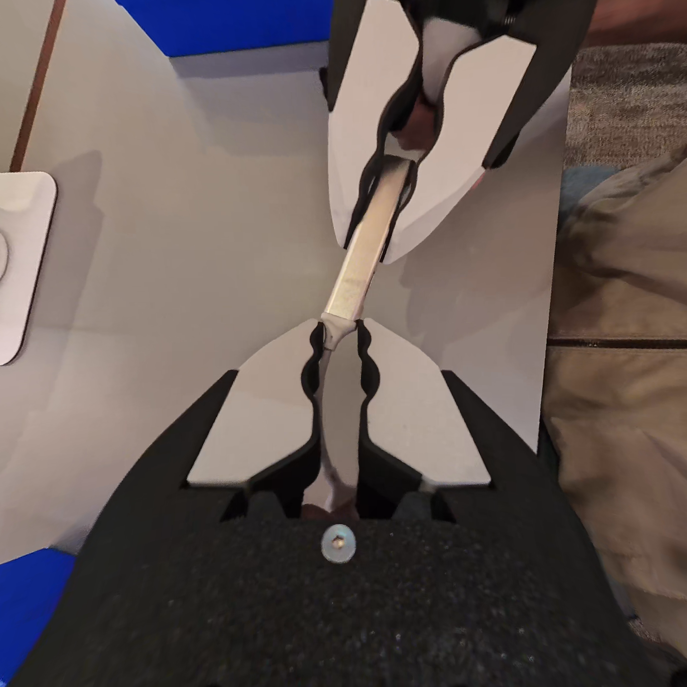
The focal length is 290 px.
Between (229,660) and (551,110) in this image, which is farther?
(551,110)

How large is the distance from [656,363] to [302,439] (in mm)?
295

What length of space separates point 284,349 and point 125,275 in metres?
0.291

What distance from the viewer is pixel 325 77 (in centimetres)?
27.6

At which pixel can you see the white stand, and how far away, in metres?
[22,260], 0.324 metres

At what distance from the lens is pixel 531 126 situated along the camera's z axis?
0.235 metres

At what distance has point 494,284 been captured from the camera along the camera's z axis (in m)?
0.225

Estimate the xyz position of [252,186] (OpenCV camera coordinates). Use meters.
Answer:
(-0.089, -0.153, 0.280)

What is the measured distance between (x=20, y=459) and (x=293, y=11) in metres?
0.508

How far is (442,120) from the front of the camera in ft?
0.383

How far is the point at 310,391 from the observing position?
0.101 meters

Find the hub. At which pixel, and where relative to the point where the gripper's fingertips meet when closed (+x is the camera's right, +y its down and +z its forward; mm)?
(362, 256), offset (10, -29, -14)

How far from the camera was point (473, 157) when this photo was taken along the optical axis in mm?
117

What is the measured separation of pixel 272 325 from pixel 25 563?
0.292 meters

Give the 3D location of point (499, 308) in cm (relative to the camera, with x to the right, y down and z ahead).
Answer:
(12.0, -2.7, 22.2)

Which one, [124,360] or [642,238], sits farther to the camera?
[124,360]

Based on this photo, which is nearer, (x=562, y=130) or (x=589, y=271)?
(x=562, y=130)

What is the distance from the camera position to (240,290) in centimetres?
26.9

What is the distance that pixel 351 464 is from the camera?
23.0 centimetres
